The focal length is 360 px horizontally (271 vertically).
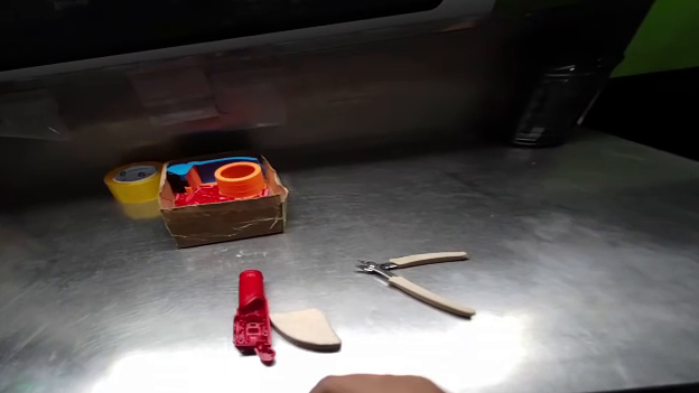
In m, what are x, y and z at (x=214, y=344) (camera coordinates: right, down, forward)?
(-0.122, 0.185, 0.299)

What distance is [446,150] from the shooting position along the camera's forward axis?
2.512 ft

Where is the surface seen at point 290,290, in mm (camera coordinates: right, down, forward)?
(-60, 133, 371)

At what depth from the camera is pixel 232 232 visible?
439 millimetres

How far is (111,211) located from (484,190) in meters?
0.583

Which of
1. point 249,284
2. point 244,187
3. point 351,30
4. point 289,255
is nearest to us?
point 249,284

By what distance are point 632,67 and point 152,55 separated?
28.64 inches

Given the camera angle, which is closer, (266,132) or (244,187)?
(244,187)

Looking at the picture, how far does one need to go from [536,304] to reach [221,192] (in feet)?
1.393

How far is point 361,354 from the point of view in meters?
0.310

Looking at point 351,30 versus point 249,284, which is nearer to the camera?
point 249,284

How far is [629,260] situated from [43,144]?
82.5 cm

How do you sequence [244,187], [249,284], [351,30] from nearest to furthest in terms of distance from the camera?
[249,284]
[244,187]
[351,30]

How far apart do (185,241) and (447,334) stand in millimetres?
317

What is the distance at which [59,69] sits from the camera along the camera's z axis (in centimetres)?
47.1

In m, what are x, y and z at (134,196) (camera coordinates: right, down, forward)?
(-0.362, -0.005, 0.542)

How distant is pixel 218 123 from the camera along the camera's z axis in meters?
0.598

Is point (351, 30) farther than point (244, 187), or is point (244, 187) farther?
point (351, 30)

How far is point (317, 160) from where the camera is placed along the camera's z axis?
682 millimetres

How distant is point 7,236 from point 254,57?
1.785 ft

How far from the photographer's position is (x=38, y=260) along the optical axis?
380 mm

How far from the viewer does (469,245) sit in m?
0.470

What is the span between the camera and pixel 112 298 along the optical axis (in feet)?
1.097
